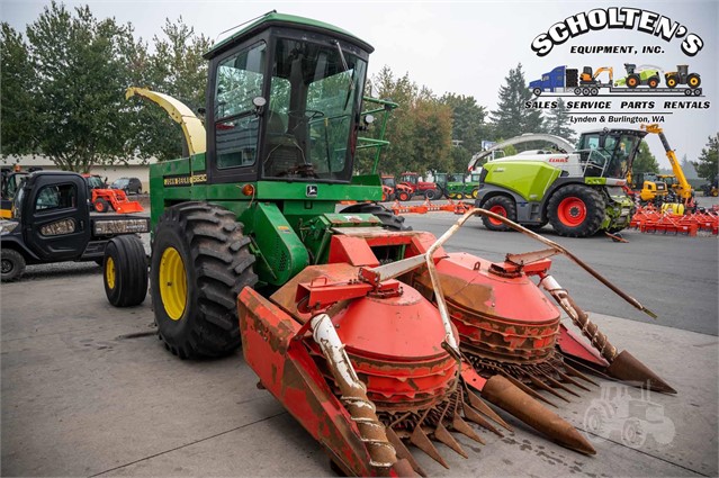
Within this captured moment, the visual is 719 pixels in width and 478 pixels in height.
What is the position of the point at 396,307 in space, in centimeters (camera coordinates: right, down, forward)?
(20, 38, 247)

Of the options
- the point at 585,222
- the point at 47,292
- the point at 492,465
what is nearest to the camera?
the point at 492,465

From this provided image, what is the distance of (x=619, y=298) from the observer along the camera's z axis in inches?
251

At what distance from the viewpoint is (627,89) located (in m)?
12.1

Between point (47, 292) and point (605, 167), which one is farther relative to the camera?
point (605, 167)

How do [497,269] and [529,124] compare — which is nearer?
[497,269]

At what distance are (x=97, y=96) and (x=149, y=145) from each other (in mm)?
3379

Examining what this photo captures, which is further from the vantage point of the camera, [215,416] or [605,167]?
[605,167]

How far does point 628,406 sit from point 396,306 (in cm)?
196

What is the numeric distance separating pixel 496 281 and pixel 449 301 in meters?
0.38

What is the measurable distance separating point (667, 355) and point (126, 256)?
5869 mm

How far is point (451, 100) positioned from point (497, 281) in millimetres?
69586

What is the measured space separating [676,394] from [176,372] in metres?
3.84

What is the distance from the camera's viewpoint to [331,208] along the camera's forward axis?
456cm

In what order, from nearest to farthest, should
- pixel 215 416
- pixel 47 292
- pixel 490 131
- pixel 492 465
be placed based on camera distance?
pixel 492 465 → pixel 215 416 → pixel 47 292 → pixel 490 131

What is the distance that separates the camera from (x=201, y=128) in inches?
236

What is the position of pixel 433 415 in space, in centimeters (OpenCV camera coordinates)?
(41, 98, 250)

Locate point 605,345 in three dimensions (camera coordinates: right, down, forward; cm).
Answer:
(190, 83, 347)

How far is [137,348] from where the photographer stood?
4160 millimetres

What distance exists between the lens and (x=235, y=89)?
4301 mm

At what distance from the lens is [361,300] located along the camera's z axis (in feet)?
8.25

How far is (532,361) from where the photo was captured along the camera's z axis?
3188 millimetres

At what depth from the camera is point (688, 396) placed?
10.9 feet
